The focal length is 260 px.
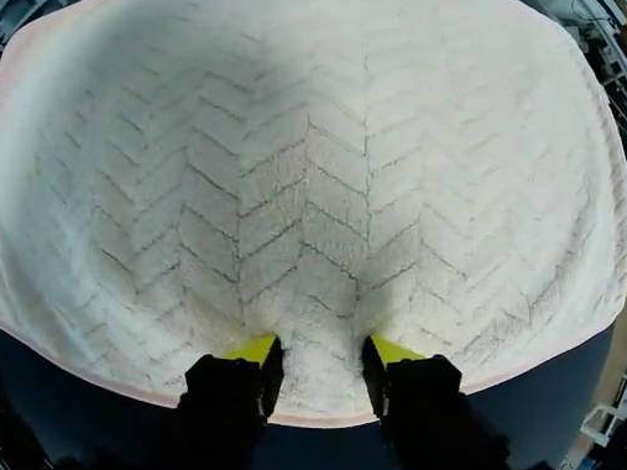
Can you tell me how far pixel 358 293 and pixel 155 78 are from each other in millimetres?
165

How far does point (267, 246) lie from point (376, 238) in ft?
0.149

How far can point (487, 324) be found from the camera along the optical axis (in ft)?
0.341

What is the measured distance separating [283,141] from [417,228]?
0.070 metres

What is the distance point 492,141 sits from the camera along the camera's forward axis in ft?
0.377

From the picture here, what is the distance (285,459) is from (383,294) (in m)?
0.100

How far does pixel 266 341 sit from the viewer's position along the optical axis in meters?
0.096

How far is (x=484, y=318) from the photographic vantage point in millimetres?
104

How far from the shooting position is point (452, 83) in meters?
0.118

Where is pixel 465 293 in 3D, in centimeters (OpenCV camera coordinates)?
(7.2, 2.7, 10.6)

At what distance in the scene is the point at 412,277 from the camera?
106 millimetres

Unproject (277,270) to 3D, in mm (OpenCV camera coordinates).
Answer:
(-15, 14, 105)

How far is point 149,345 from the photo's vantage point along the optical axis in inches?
3.92

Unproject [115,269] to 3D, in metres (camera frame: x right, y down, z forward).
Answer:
(-0.100, 0.015, 0.102)

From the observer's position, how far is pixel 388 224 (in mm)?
108

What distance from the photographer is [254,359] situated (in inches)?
3.23

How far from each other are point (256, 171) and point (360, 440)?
0.138m

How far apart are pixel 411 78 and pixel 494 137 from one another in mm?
58
